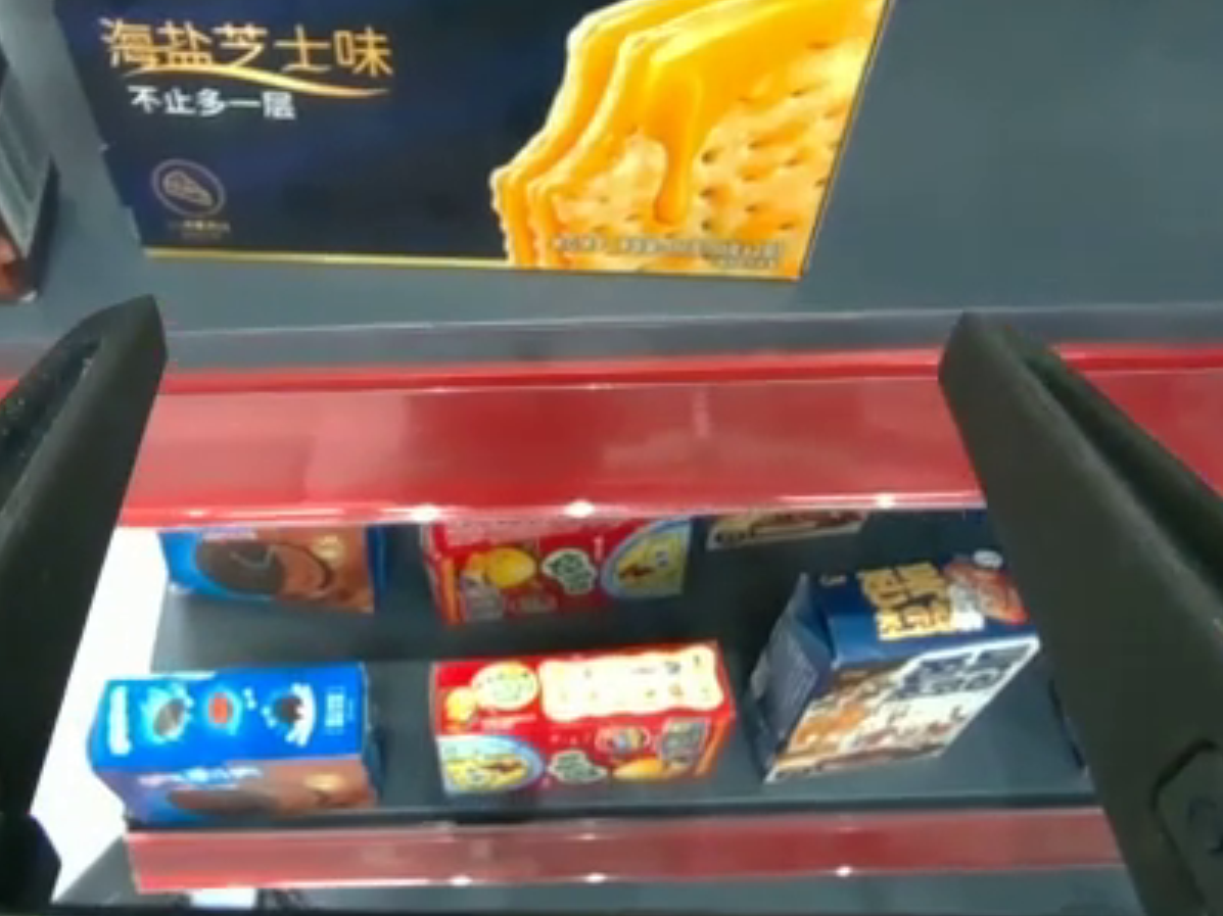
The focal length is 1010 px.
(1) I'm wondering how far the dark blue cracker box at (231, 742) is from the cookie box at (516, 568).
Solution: Roughly 17.6 cm.
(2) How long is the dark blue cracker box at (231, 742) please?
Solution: Roughly 13.3 cm.
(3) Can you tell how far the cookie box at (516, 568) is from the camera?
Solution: Roughly 55.8 cm.
